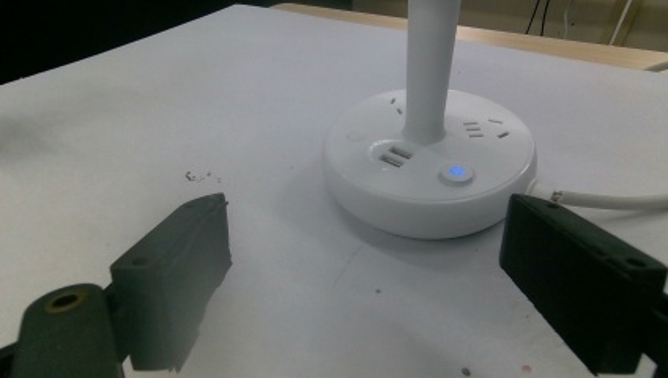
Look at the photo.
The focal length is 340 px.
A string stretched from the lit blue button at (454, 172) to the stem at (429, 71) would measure 49 millimetres.
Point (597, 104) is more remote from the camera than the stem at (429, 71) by 86 millimetres.
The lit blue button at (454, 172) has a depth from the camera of 162 millimetres.
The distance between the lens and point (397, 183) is 165 millimetres.
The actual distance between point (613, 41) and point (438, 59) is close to 1343 millimetres.
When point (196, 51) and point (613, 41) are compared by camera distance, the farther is point (613, 41).
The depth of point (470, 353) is 132 millimetres.
